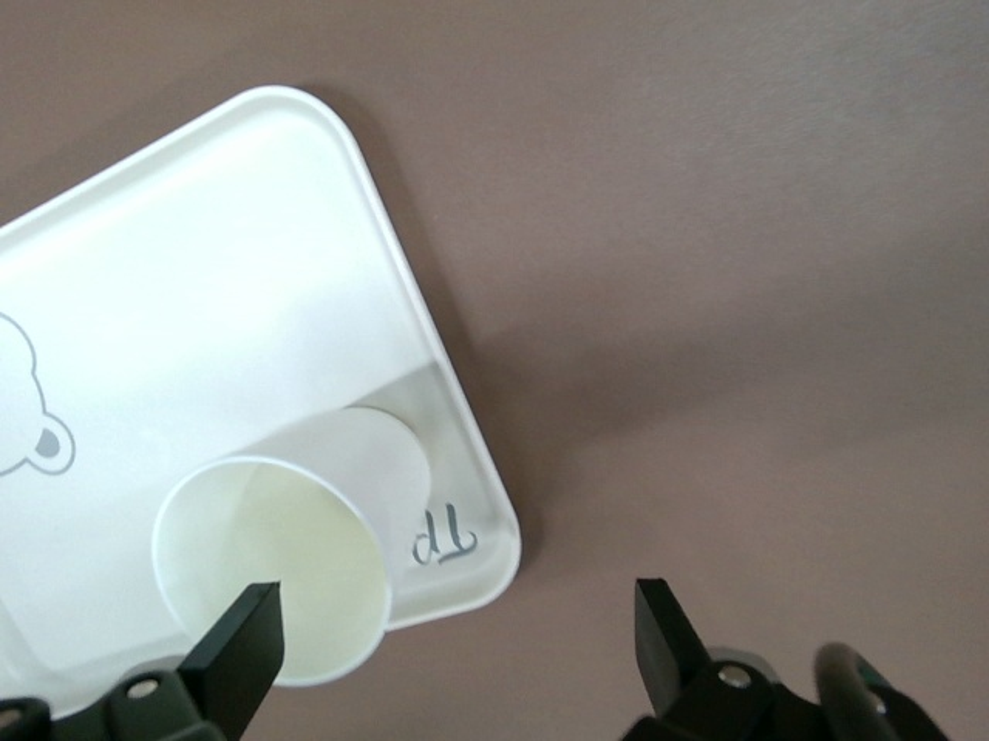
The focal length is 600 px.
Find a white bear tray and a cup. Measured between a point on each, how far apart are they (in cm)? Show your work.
White bear tray: pixel (214, 294), depth ≈ 24.4 cm
Cup: pixel (342, 463), depth ≈ 18.3 cm
Offset across the image ≈ 9.2 cm
Depth offset = 24.4 - 18.3 = 6.1 cm
Total distance = √(offset across the image² + depth offset²) = √(9.2² + 6.1²) = 11.0 cm
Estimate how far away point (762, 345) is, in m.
0.217
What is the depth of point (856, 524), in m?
0.227
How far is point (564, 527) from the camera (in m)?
0.247
